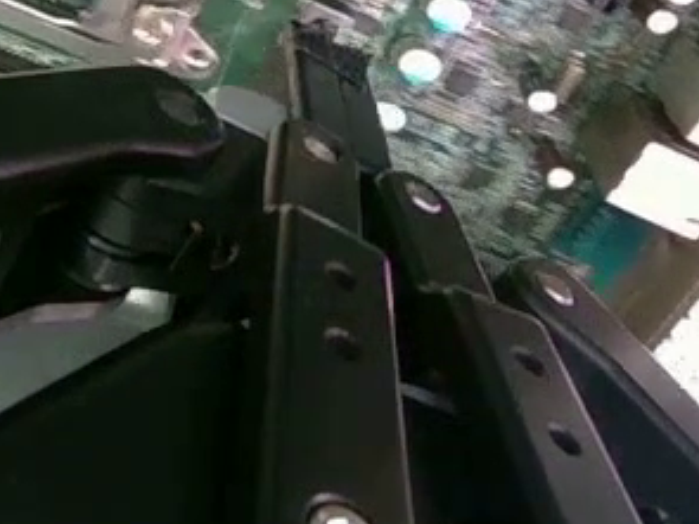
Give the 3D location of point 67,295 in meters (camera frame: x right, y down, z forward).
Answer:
(-0.033, 0.004, 0.108)

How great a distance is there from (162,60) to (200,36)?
0.034 ft

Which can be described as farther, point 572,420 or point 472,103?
point 472,103

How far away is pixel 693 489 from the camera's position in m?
0.106

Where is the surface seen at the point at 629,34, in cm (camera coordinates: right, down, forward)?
(6.3, -5.2, 21.6)

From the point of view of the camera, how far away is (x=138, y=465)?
2.90 inches

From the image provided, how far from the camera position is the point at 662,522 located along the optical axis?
108mm

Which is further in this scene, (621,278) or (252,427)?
(621,278)

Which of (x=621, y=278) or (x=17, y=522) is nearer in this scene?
(x=17, y=522)

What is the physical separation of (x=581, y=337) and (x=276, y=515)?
62mm

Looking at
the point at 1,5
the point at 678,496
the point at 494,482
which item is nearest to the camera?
the point at 494,482

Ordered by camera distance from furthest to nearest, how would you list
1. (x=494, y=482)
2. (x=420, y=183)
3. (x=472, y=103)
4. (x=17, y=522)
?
(x=472, y=103) → (x=420, y=183) → (x=494, y=482) → (x=17, y=522)

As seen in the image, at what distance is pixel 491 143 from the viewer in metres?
0.231

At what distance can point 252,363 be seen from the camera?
0.083 meters

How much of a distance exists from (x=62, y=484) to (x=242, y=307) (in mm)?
31

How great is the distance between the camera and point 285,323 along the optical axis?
8.5 centimetres

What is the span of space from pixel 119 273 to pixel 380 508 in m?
0.050

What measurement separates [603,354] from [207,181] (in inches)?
2.03

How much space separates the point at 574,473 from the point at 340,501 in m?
0.025

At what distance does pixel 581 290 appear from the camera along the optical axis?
0.132 m

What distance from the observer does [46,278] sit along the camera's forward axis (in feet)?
0.352

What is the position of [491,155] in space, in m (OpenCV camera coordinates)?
(0.034, -0.026, 0.233)

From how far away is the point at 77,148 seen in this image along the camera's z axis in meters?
0.096
